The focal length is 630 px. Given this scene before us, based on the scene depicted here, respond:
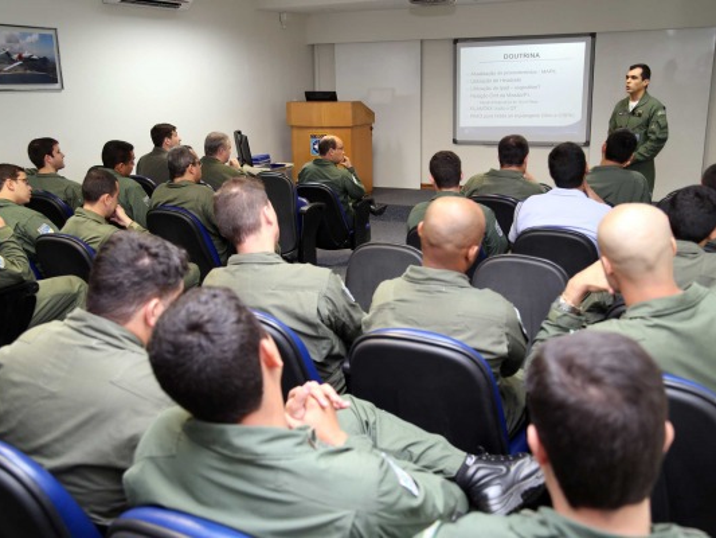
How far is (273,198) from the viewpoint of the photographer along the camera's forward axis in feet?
16.6

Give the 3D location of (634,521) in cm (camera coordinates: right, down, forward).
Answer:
(36, 32, 82)

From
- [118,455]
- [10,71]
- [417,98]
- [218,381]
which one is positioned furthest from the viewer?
[417,98]

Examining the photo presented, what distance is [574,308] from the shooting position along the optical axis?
195 centimetres

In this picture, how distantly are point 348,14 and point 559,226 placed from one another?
7.07m

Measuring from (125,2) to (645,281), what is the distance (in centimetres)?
647

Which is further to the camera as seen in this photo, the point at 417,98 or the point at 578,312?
the point at 417,98

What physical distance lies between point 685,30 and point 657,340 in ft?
23.9

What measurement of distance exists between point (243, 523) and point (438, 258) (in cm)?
125

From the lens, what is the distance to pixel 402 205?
861 centimetres

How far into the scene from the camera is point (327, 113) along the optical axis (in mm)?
8618

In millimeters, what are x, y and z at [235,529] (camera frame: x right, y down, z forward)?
(-196, 416, 1011)

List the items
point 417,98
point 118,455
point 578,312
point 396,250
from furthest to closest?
point 417,98 > point 396,250 > point 578,312 > point 118,455

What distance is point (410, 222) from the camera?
3.79 meters

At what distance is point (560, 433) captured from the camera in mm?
823

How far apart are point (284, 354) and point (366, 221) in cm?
401

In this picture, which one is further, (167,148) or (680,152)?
(680,152)

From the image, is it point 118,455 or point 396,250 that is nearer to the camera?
point 118,455

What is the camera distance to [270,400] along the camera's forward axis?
1118 mm

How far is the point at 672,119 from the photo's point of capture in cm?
776

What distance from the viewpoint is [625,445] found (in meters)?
0.80

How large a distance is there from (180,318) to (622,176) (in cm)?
403

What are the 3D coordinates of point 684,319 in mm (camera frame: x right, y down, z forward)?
(799, 123, 1570)
